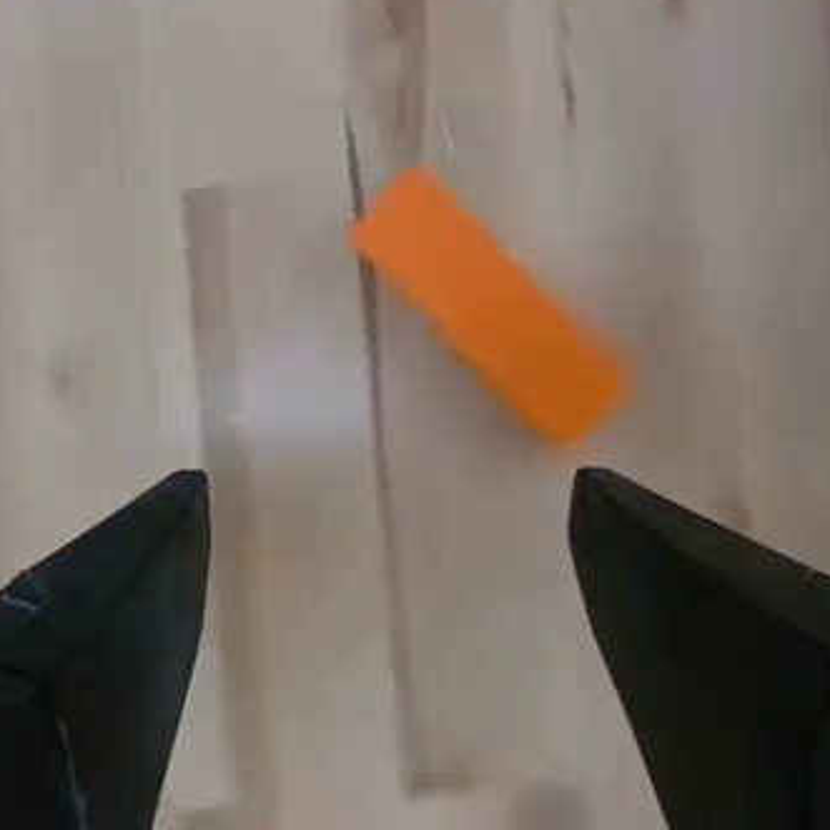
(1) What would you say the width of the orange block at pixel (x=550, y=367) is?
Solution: 24 millimeters
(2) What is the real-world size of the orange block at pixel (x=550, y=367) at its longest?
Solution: 72 millimeters
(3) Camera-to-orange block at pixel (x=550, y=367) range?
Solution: 187 millimeters
